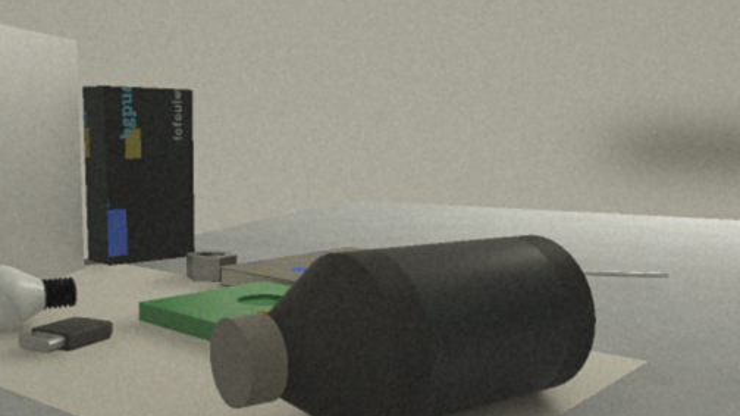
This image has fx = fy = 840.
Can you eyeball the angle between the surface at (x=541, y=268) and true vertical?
about 47 degrees

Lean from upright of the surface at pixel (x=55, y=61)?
about 0 degrees

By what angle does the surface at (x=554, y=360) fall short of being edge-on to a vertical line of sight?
about 20 degrees

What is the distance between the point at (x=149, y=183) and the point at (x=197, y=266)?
about 4.3 inches

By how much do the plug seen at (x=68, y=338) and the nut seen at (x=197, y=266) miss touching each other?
about 5.8 inches

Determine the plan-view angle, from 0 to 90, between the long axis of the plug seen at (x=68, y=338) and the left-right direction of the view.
about 65 degrees

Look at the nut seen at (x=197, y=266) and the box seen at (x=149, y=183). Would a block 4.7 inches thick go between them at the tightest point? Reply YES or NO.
NO

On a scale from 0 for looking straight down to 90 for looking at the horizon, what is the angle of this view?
about 84 degrees

